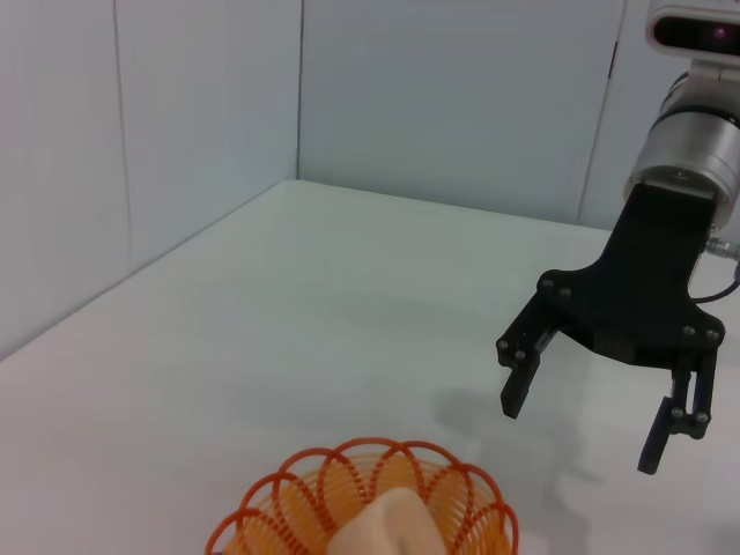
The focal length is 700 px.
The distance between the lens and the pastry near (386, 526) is 30.3 cm.
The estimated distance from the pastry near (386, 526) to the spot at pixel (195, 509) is 14.5 cm.
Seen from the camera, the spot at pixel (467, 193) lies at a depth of 93.9 cm.
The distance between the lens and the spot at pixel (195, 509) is 40.1 cm.
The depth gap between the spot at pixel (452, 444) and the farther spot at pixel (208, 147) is 27.0 cm.
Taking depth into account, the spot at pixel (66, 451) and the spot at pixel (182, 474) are 7.4 cm apart.
